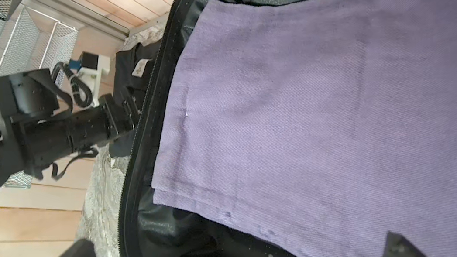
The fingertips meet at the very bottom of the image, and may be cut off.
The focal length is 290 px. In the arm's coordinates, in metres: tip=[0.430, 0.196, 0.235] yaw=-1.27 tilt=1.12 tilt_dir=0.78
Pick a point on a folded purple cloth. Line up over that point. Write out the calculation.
Folded purple cloth: at (380, 79)
Spot straight below the gripper: (390, 246)
Gap right in the picture ~ 0.019 m (as if seen from straight overhead; perspective puts the point's pixel left of the landing spot)
Gap up in the picture ~ 0.109 m
Picture right, in the arm's axes = (cos(yaw), sin(yaw)) = (cos(-1.27), sin(-1.27)) = (0.296, -0.955)
Picture up, in the arm's axes = (-sin(yaw), cos(yaw)) = (0.955, 0.296)
Move = gap right * picture right + gap up * picture up = 0.019 * (0.296, -0.955) + 0.109 * (0.955, 0.296) = (0.110, 0.014) m
Goal = tip + move = (0.430, 0.196) + (0.110, 0.014) = (0.540, 0.210) m
Distance to move = sqrt(0.110**2 + 0.014**2) = 0.111 m
Lined up already (within 0.02 m)? 0.111 >= 0.02, so no
